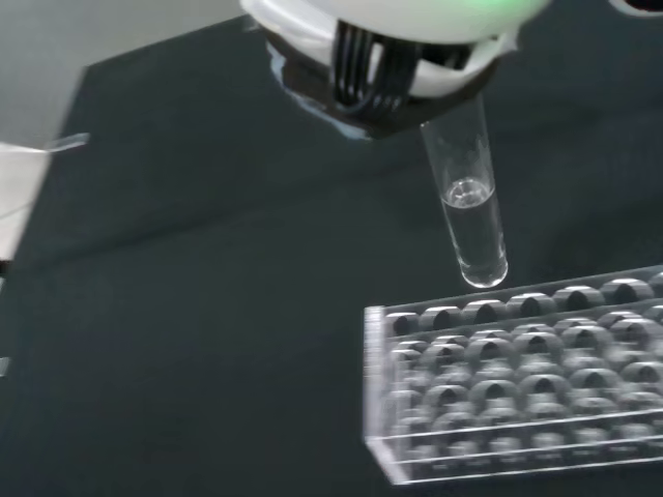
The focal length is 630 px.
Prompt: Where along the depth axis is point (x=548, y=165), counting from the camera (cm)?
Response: 48.6 cm

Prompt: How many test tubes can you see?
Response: One

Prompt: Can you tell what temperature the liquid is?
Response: No, the photo can't show that

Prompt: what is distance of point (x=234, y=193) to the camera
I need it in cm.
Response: 57.7 cm

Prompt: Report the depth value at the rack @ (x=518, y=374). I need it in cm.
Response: 38.6 cm

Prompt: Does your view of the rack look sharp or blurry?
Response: Somewhat blurry

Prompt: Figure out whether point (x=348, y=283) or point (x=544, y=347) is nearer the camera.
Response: point (x=544, y=347)

